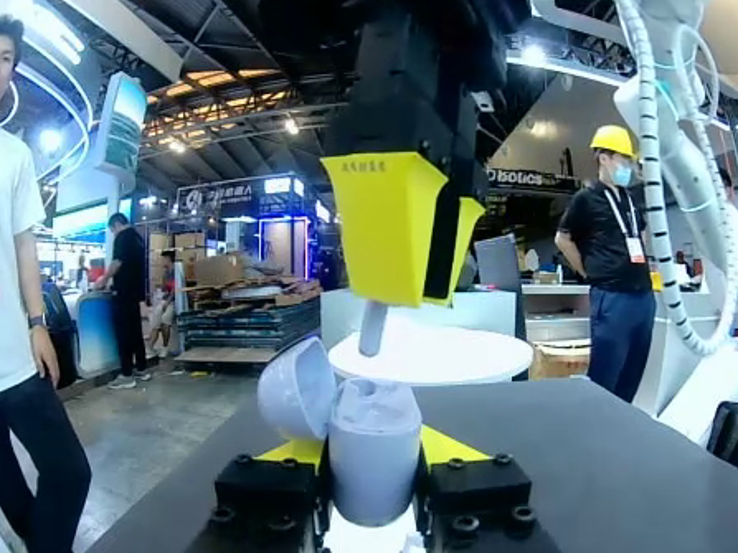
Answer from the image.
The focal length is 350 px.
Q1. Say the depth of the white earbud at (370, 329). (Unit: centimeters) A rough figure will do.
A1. 10

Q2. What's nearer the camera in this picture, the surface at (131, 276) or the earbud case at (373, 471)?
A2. earbud case at (373, 471)

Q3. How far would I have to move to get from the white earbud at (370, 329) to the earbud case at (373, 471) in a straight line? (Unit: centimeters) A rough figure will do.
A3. 4

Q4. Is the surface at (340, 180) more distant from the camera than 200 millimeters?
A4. no

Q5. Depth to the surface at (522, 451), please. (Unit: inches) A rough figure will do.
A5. 14

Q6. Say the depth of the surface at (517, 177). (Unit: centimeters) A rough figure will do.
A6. 465

